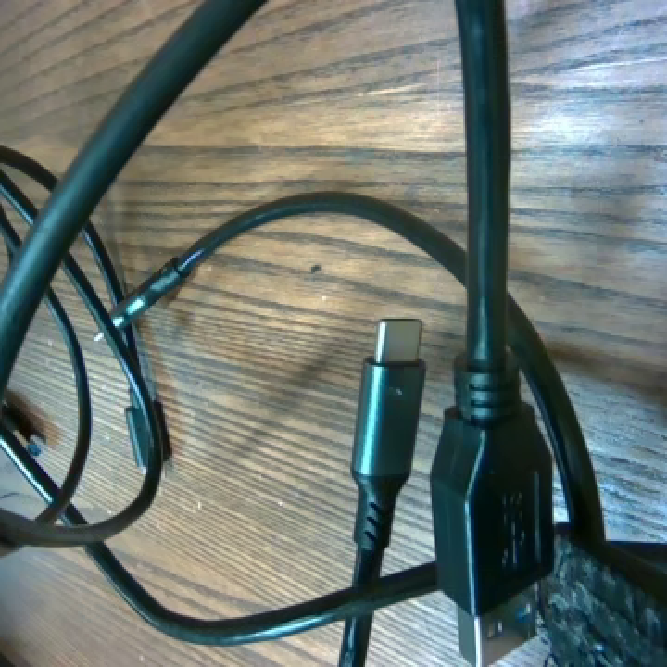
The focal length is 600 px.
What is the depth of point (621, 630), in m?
0.075
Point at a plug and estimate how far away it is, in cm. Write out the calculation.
Location: (491, 462)
Endpoints: (435, 512), (551, 509)
Apparent size = √((551 − 435)² + (512 − 509)²) = 116 px
Real size ≈ 1.7 cm
Depth = focal length × real size / apparent size = 600 × 1.7 / 116 = 8.8 cm
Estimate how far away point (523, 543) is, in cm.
8.6
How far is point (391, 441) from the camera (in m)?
0.103
